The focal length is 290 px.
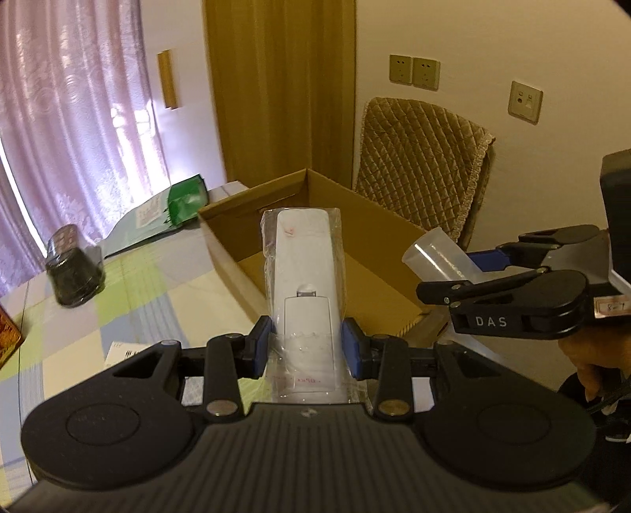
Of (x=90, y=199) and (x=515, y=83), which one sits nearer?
(x=515, y=83)

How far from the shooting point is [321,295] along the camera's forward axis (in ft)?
0.52

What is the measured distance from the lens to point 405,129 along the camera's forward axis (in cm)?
75.5

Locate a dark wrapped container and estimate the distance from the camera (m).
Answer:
(75, 278), 0.421 m

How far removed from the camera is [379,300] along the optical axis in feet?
1.44

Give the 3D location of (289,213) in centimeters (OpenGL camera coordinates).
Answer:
(-1.3, 2.6, -19.8)

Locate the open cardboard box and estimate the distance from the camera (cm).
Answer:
[379,233], 42.4 cm

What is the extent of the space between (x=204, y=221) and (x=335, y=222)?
0.847ft

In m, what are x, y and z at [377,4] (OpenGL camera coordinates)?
(0.207, 0.751, -0.638)

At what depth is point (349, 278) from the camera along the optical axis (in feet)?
1.56

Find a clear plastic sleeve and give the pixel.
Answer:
(304, 276)

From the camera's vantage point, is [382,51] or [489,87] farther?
[382,51]

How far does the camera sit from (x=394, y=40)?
2.217 feet

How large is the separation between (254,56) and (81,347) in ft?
2.42

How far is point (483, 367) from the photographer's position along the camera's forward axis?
7.4cm

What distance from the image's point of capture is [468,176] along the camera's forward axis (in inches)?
25.30

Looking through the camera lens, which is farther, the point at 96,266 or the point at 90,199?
the point at 90,199

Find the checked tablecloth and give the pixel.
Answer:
(130,300)

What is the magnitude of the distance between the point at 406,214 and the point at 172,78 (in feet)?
2.93

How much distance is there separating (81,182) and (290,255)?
1475mm

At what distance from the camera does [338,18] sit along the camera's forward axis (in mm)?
684
